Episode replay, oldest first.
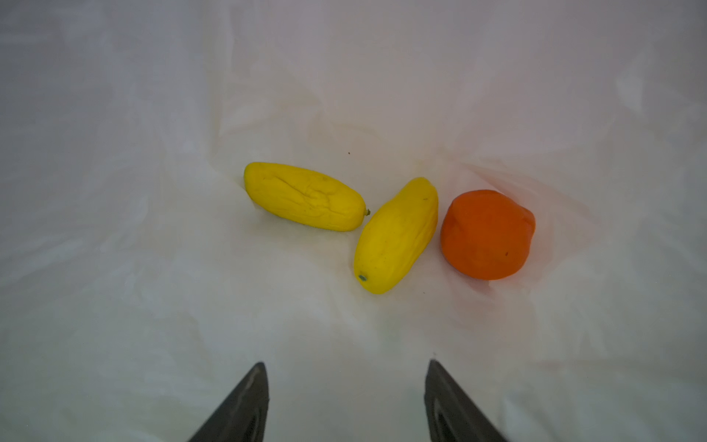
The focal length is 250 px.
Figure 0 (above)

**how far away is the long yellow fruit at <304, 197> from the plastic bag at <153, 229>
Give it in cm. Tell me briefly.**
roughly 14.8 centimeters

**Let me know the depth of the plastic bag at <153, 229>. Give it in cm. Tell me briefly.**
About 23.5 centimeters from the camera.

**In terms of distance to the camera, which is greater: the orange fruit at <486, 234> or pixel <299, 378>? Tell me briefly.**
Looks like the orange fruit at <486, 234>.

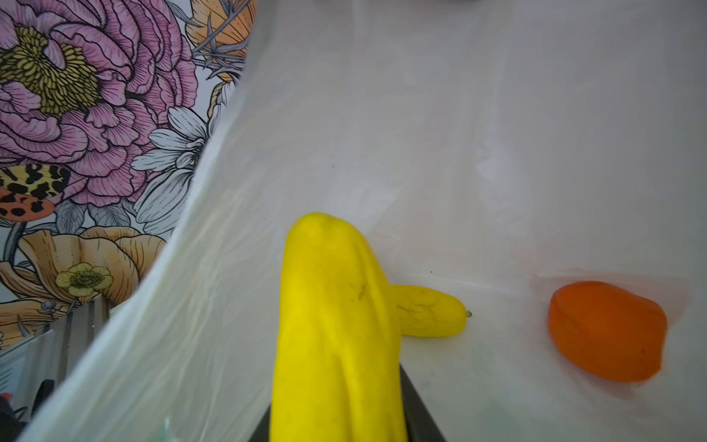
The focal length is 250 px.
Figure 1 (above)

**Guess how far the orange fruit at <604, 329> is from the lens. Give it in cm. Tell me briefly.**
I'd estimate 20.5 centimeters.

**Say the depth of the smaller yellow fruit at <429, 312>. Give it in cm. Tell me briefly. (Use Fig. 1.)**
Around 26.3 centimeters.

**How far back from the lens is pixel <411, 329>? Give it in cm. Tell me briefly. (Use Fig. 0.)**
Its depth is about 20.0 centimeters.

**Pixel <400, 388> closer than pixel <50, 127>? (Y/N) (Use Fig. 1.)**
Y

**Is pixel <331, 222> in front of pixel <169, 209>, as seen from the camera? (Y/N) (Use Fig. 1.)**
Y

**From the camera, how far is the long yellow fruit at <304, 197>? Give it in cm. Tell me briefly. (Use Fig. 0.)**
Estimated at 22.1 centimeters.

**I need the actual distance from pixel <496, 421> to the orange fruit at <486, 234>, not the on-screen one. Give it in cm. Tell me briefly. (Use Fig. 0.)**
roughly 12.6 centimeters

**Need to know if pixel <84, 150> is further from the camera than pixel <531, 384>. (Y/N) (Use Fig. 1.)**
Y

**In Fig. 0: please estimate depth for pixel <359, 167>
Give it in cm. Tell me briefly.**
I'd estimate 31.1 centimeters.

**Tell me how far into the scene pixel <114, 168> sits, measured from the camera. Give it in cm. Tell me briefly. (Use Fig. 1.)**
It's about 39.4 centimeters away.

